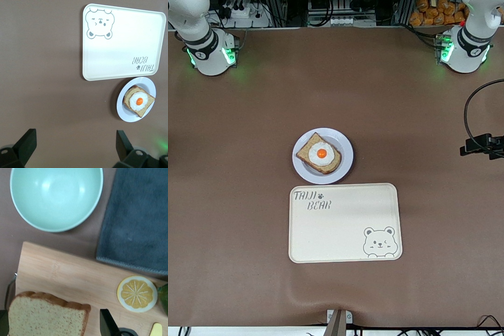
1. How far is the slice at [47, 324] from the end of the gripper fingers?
approximately 5.7 inches
